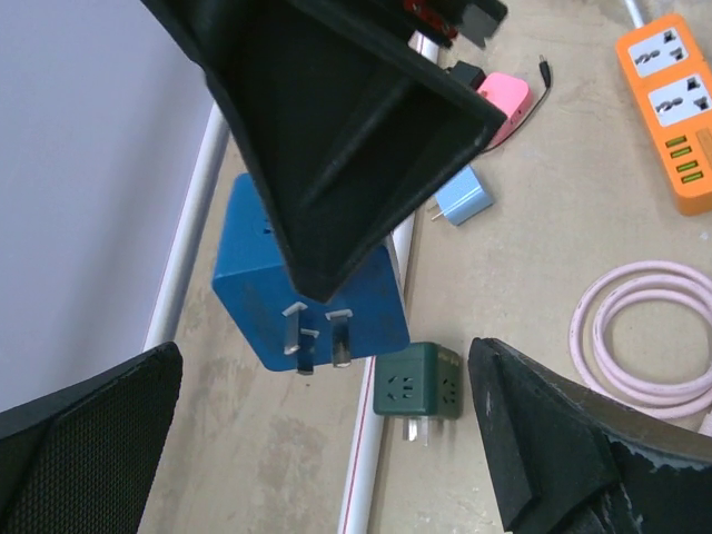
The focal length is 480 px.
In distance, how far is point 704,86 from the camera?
34.3 centimetres

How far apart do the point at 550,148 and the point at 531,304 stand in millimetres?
146

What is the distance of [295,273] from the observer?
13.9cm

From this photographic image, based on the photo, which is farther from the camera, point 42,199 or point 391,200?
point 42,199

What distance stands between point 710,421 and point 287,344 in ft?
0.93

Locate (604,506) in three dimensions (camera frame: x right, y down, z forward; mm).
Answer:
(39, 37, 73)

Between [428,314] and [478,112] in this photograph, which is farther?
[428,314]

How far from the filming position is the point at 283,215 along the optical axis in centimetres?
12.7

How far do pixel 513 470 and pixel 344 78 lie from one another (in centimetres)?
9.8

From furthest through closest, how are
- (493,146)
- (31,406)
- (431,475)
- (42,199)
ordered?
(42,199), (493,146), (431,475), (31,406)

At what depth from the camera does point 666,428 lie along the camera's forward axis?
0.08 metres

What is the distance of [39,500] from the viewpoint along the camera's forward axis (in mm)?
77

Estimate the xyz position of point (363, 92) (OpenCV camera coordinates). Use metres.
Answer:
(0.002, -0.039, 0.107)

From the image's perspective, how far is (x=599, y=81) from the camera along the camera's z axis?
0.42m

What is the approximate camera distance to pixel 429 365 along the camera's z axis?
1.213ft

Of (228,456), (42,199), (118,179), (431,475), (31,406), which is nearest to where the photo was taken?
(31,406)

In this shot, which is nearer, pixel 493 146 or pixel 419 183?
pixel 419 183

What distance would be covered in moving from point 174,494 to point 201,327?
0.20m

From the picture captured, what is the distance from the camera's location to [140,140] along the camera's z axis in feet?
2.23

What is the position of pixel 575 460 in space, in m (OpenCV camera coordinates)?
(0.038, 0.034, 0.082)

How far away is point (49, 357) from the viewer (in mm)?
578

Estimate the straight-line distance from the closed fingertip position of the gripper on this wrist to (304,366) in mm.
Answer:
33

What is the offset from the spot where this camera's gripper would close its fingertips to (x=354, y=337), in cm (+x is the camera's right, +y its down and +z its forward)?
(0.7, 0.0, 2.6)

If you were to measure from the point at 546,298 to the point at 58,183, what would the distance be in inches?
22.87

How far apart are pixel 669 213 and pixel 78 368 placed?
661 mm

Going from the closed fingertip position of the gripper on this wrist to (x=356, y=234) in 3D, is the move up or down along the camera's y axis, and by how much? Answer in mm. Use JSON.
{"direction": "up", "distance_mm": 35}

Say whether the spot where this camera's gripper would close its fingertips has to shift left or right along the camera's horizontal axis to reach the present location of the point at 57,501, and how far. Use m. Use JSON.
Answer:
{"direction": "left", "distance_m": 0.044}
